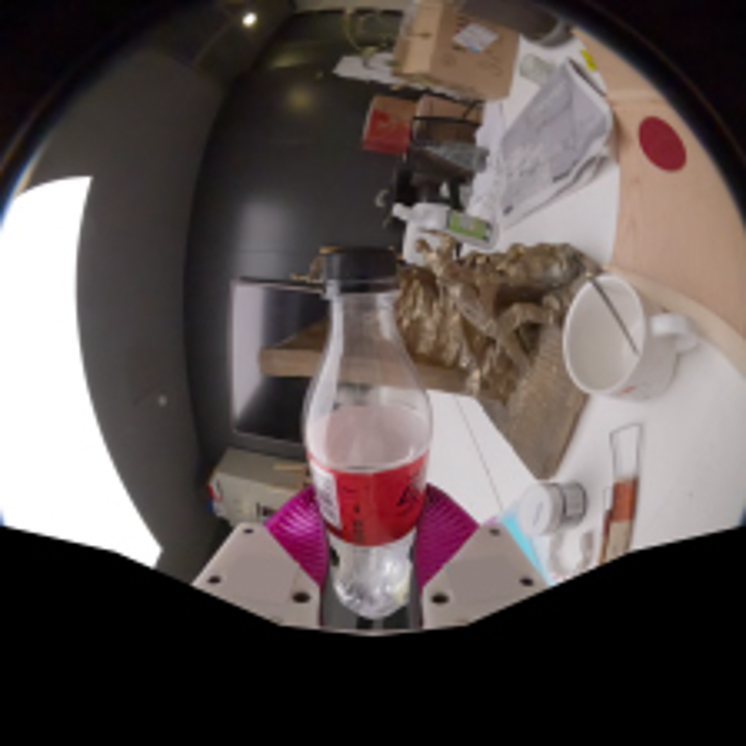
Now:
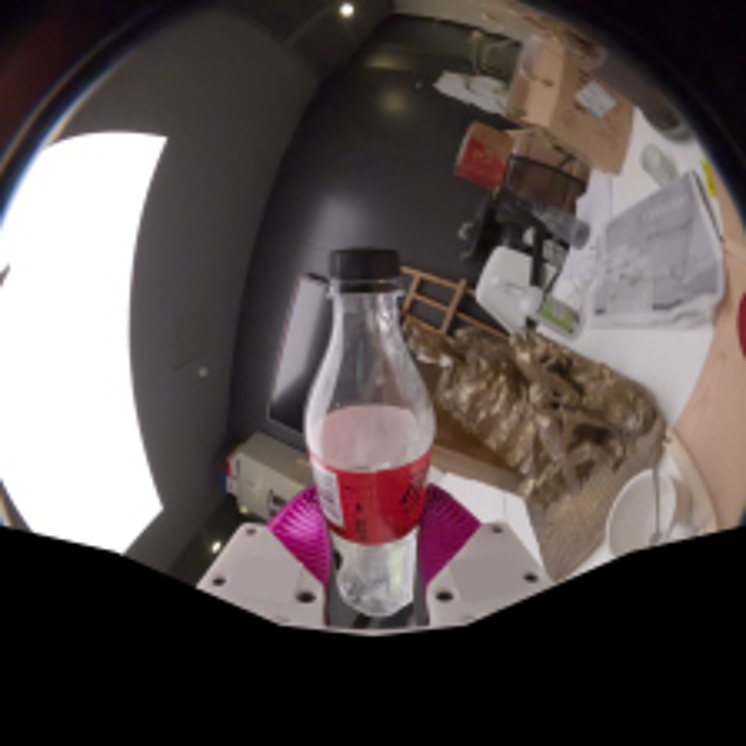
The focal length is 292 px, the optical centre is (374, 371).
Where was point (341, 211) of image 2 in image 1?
[261, 210]
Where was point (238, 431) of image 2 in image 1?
[209, 451]
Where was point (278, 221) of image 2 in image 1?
[203, 235]
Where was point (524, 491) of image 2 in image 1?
[472, 386]
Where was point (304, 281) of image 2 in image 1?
[239, 286]
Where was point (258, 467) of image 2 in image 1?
[239, 483]
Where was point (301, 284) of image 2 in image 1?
[236, 291]
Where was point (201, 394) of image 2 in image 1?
[166, 423]
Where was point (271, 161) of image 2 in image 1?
[188, 179]
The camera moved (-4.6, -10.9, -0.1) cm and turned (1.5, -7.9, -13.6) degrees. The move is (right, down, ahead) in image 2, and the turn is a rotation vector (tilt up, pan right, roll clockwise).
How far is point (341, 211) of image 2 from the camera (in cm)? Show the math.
In image 1: (261, 210)
Lens distortion: too large to triangulate
Depth ≈ 207.3 cm
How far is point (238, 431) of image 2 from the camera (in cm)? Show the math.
In image 1: (209, 451)
Lens distortion: too large to triangulate
Depth ≈ 311.2 cm
